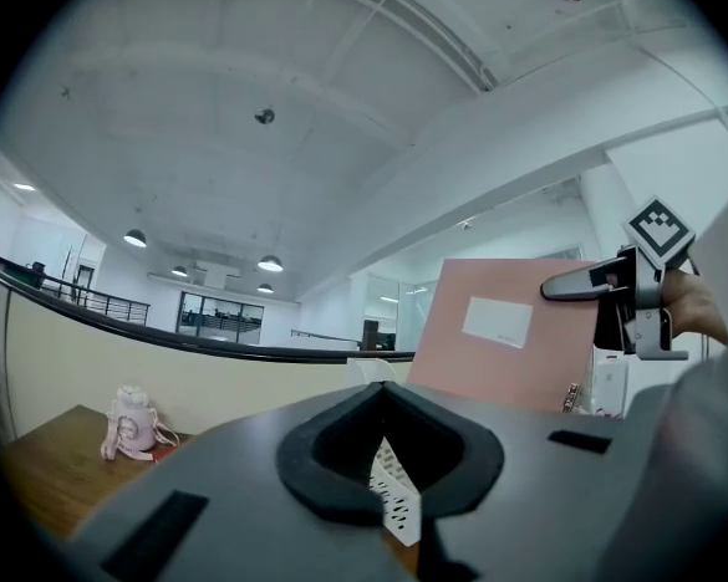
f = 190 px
Which lies at the greater depth: the surface at 256,311 or the surface at 371,294?
The surface at 256,311
Which lies at the greater depth: the surface at 476,234 or the surface at 451,209?
The surface at 476,234
Which lies at the greater depth: the surface at 420,282 or the surface at 510,149?
The surface at 420,282
the depth at the surface at 263,236? Report lengths in meters.
4.76m
Straight-line distance, the surface at 371,294 to the surface at 420,282? Report lengths in meters.
1.16m
